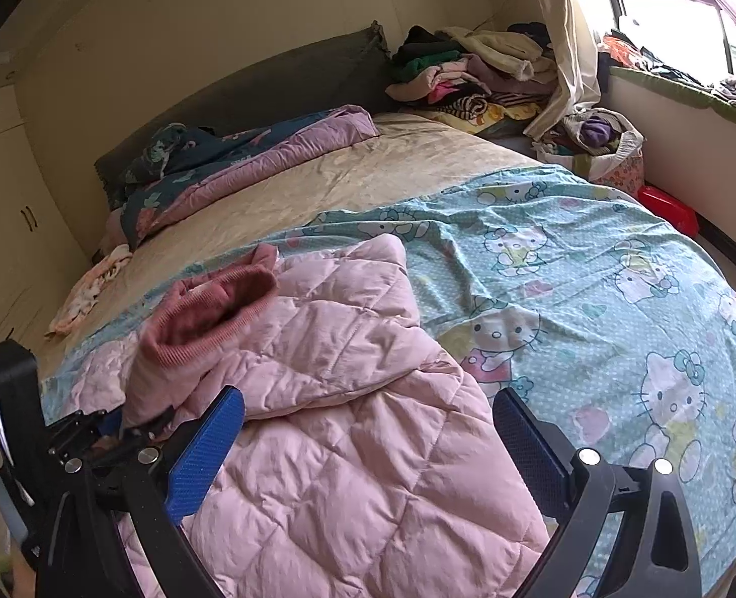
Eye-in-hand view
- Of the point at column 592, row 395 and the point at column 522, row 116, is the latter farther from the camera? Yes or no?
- Yes.
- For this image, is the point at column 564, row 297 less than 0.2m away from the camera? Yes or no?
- No.
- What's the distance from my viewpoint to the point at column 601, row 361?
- 0.201m.
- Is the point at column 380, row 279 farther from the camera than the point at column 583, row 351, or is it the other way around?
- The point at column 380, row 279.
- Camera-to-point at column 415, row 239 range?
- 0.433m.
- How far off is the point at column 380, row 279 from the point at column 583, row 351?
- 0.200m.
